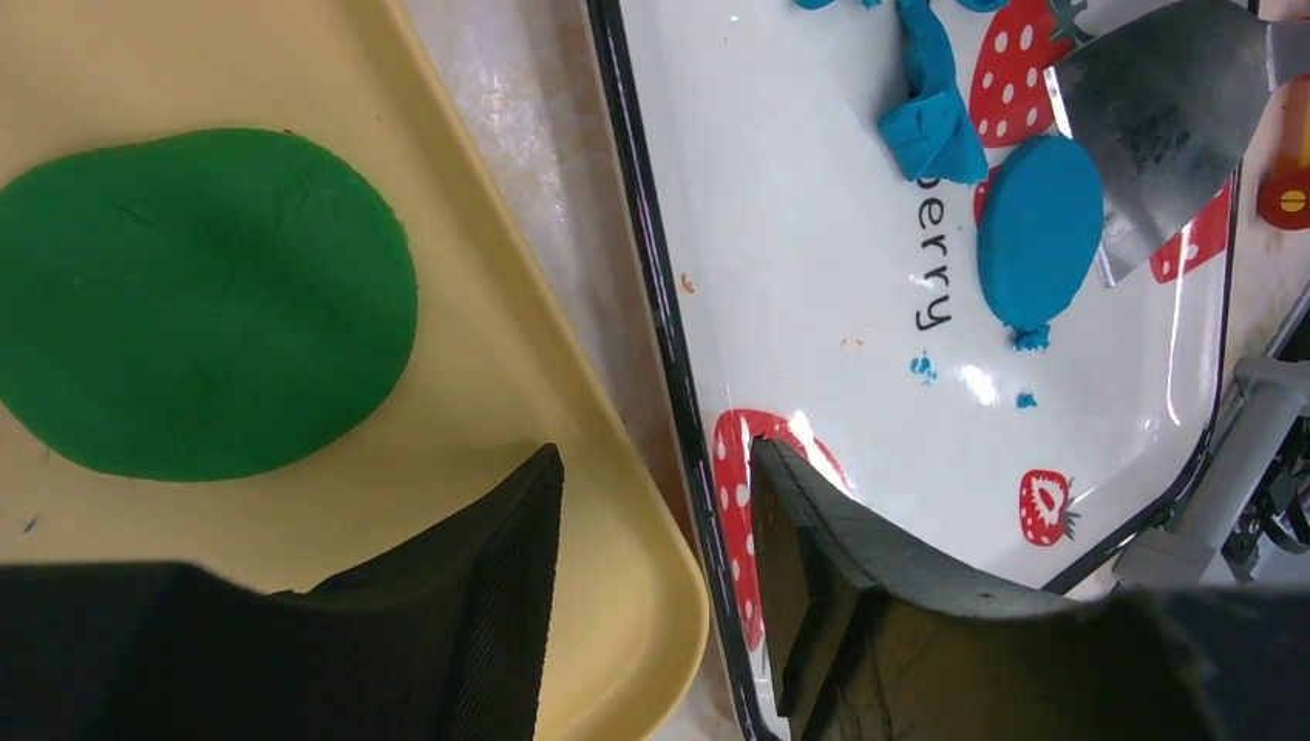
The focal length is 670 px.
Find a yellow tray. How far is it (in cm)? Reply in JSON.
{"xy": [128, 70], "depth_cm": 10.3}
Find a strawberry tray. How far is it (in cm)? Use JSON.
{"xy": [1017, 451], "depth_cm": 24.9}
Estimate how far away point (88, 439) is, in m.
0.107
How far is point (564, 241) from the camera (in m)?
0.146
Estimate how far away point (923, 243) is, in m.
0.200
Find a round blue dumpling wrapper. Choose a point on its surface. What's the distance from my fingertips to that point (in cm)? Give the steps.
Where the fingertips would meet: at (666, 457), depth ≈ 14.9 cm
Round blue dumpling wrapper: at (1043, 212), depth ≈ 22.1 cm
Ahead = object depth − fingertip depth = 22.1 − 14.9 = 7.2 cm
Right of the fingertips ≈ 12.6 cm
Down from the fingertips ≈ -7.2 cm
Distance = √(ahead² + right² + down²) = √(7.2² + 12.6² + (-7.2)²) = 16.2 cm
